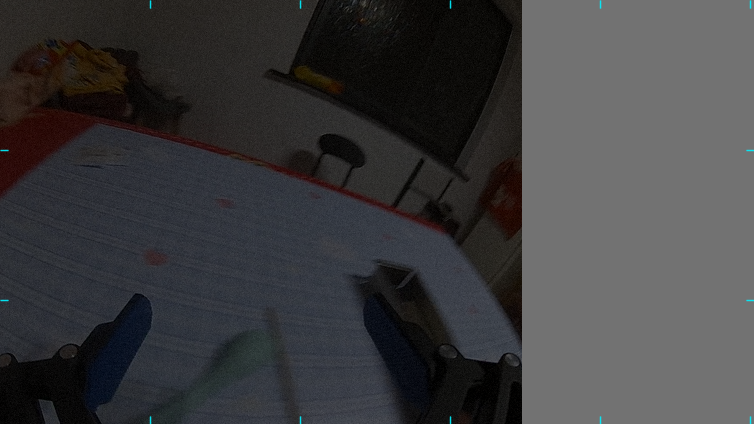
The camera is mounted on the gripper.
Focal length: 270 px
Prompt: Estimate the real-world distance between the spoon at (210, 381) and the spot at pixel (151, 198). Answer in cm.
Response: 25.2 cm

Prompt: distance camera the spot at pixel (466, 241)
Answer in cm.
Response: 163.3 cm

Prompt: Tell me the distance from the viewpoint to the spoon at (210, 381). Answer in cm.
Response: 17.8 cm

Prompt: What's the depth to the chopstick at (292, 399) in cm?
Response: 18.5 cm

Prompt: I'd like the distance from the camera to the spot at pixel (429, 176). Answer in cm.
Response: 148.7 cm

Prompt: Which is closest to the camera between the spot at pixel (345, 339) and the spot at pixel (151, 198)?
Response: The spot at pixel (345, 339)

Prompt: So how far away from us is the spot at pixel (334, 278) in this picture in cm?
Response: 34.8 cm

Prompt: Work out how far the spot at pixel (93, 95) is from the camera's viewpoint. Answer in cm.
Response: 57.8 cm

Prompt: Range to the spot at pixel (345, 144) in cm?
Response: 115.7 cm

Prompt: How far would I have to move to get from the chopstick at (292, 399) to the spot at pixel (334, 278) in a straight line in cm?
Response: 19.1 cm

